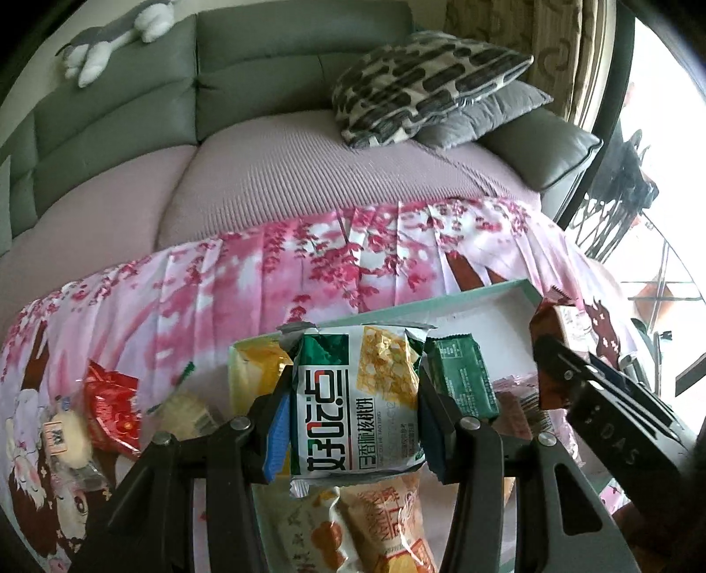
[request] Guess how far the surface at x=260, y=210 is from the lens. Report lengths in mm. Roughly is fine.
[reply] Roughly 338mm
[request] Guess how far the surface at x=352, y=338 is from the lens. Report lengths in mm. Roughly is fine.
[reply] Roughly 104mm
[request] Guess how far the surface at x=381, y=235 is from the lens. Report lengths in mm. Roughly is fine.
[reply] Roughly 307mm
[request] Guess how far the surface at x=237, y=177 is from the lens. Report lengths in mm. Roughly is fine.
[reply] Roughly 382mm
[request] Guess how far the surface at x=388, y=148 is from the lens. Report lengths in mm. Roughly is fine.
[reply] Roughly 433mm
